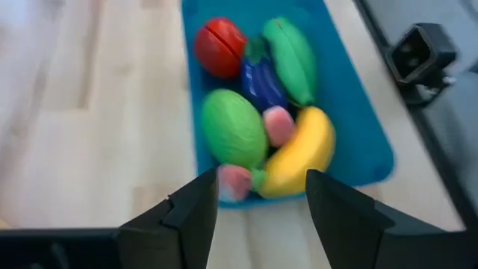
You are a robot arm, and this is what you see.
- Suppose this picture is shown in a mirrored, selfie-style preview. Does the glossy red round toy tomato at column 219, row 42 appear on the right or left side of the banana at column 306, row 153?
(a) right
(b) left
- a
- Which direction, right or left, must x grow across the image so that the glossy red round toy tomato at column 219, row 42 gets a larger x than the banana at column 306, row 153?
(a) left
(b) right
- a
